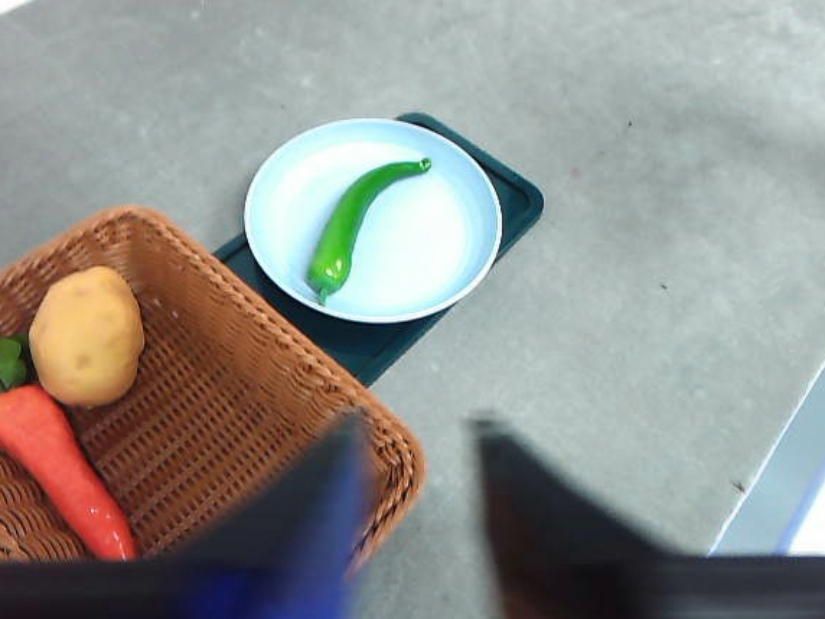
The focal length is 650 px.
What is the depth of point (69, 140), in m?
0.565
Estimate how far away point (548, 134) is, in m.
0.615
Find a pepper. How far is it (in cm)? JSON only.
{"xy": [354, 218], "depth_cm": 51.9}
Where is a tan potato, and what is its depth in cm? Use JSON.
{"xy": [85, 334], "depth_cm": 39.6}
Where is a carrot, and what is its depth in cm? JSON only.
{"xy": [55, 450], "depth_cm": 38.2}
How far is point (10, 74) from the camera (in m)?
0.600
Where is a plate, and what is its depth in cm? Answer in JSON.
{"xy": [437, 241], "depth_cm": 53.7}
